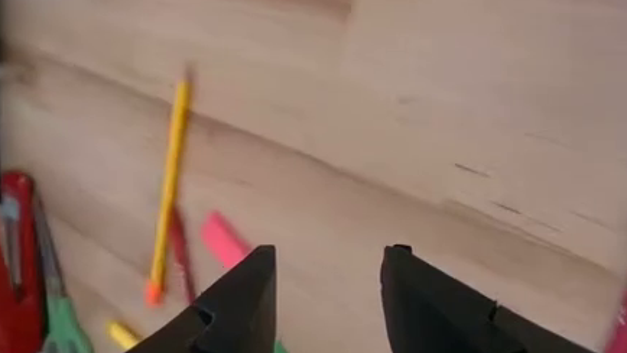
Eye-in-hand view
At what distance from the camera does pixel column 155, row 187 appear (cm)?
31.9 cm
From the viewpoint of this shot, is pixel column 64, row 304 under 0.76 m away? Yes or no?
Yes
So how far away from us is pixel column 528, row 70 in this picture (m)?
0.189 m
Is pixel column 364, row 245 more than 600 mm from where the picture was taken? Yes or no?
No
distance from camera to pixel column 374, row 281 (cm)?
24.4 cm
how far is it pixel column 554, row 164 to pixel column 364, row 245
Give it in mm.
96 mm
